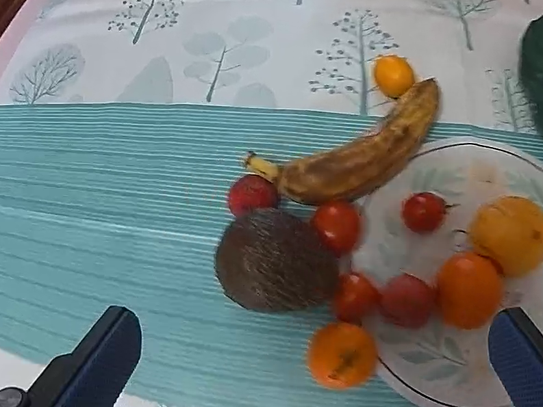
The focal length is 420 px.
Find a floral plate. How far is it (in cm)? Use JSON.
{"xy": [435, 366], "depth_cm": 24.0}
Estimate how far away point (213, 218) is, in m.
0.290
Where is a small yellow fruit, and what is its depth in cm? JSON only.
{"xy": [511, 230], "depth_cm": 22.7}
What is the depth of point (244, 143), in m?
0.317
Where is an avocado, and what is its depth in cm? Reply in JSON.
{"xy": [272, 265], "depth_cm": 21.9}
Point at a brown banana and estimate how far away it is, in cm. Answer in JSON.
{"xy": [348, 172], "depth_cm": 26.7}
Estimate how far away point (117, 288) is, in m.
0.269
